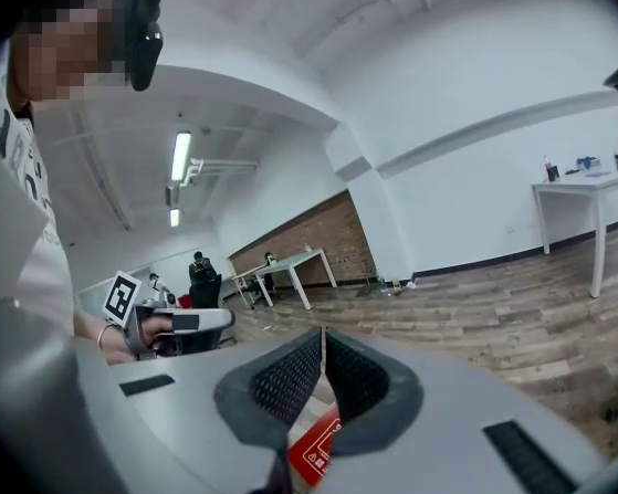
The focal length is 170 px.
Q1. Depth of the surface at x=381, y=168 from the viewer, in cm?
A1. 176.3 cm

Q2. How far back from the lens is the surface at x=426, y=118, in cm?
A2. 120.7 cm

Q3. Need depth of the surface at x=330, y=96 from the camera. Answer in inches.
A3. 66.2 in

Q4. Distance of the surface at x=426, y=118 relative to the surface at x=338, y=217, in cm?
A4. 166.9 cm

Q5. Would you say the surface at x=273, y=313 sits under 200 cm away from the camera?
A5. No

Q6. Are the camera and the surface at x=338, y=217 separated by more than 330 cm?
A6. No

